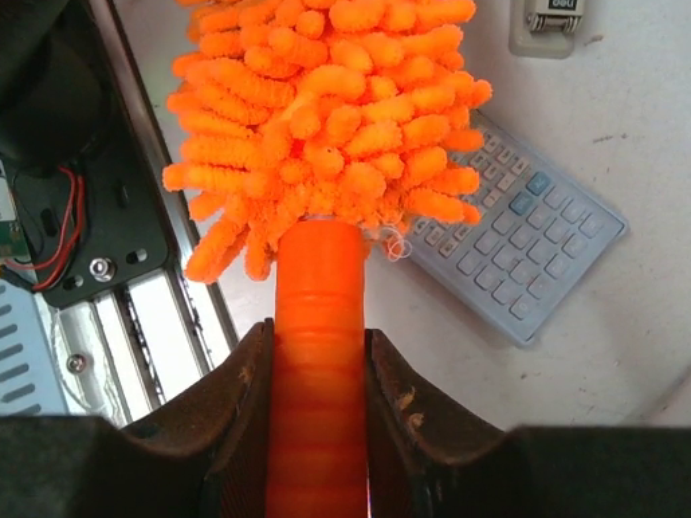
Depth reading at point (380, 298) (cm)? 26.9 centimetres
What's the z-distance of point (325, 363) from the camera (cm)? 12.1 centimetres
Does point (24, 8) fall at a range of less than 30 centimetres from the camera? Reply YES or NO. YES
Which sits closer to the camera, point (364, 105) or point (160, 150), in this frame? point (364, 105)
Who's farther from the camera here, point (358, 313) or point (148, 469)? point (358, 313)
